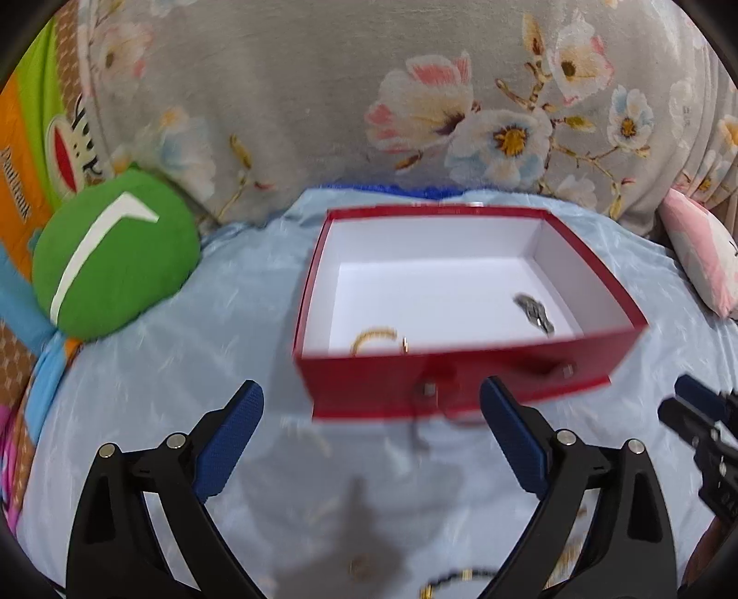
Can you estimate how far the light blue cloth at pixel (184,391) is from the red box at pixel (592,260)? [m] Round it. 0.49
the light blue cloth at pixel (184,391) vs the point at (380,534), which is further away light blue cloth at pixel (184,391)
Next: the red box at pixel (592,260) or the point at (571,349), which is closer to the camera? point at (571,349)
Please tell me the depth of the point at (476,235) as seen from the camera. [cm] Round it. 38
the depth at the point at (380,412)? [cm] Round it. 23
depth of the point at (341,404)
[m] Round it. 0.22
